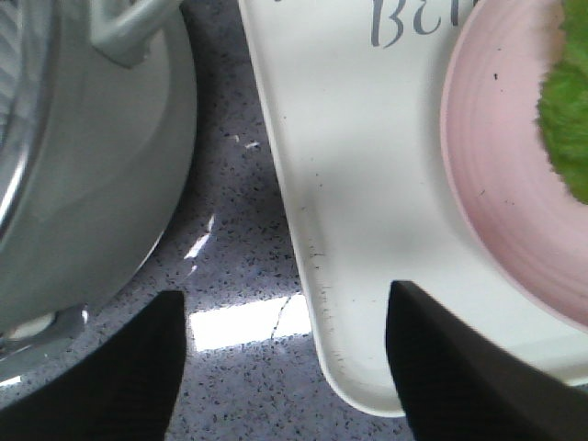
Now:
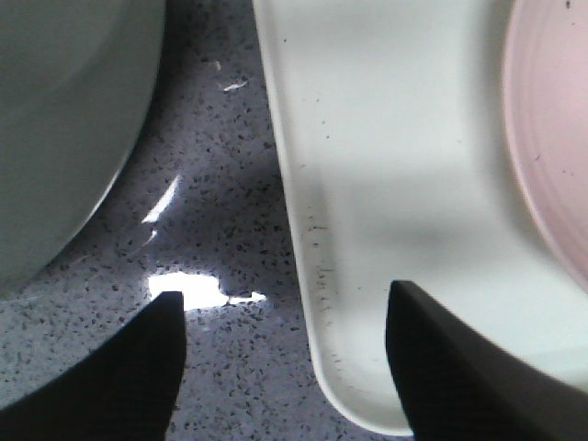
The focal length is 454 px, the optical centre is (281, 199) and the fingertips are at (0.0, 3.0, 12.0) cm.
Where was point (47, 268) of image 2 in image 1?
[116, 296]
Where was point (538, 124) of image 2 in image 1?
[480, 167]
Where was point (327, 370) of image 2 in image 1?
[331, 367]
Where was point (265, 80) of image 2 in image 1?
[270, 145]
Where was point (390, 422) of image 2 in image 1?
[387, 407]
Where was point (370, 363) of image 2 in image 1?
[367, 360]
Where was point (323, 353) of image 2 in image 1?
[328, 353]
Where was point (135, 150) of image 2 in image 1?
[180, 202]
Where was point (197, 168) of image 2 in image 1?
[224, 214]
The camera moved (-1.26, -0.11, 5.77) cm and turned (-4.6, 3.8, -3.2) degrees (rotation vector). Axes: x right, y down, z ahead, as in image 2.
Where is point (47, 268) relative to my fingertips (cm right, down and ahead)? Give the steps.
Same point in image 1: (116, 296)
Lens distortion: small
With the camera's turn undone = (116, 296) rotated by (4.6, -3.8, 3.2) degrees = (79, 250)
Disparity in x = 79 − 47 = 32 px
Pixels from centre = 79 − 281 = -202 px
Depth = (focal length × move right − pixels from centre × move ahead) / disparity = (454 × (-1.26) − (-202) × 5.77) / 32 = (-572.04 − (-1165.54)) / 32 = 593.5 / 32 = 18.5 cm
Right of the camera = (x − centre x) × depth / focal length = (47 − 281) × 18.5 / 454 = -9.5 cm
Down from the camera = (y − centre y) × depth / focal length = (268 − 199) × 18.5 / 454 = 2.8 cm
From the fingertips = (right, down, depth) − fingertips = (-9.5, 2.8, 18.5) − (0.0, 3.0, 12.0) = (-9.5, -0.2, 6.5) cm
Between the fingers? no
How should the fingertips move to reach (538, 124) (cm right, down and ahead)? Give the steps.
Same point in image 1: (480, 167)
Lens distortion: small
With the camera's turn undone = (480, 167) rotated by (4.6, -3.8, 3.2) degrees = (449, 142)
Disparity in x = 449 − 538 = -89 px
Pixels from centre = 449 − 281 = 168 px
Depth = (focal length × move right − pixels from centre × move ahead) / disparity = (454 × (-1.26) − 168 × 5.77) / (-89) = (-572.04 − 969.36) / (-89) = -1541.4 / (-89) = 17.3 cm
Right of the camera = (x − centre x) × depth / focal length = (538 − 281) × 17.3 / 454 = 9.8 cm
Down from the camera = (y − centre y) × depth / focal length = (124 − 199) × 17.3 / 454 = -2.9 cm
From the fingertips = (right, down, depth) − fingertips = (9.8, -2.9, 17.3) − (0.0, 3.0, 12.0) = (9.8, -5.9, 5.3) cm
Between the fingers? no
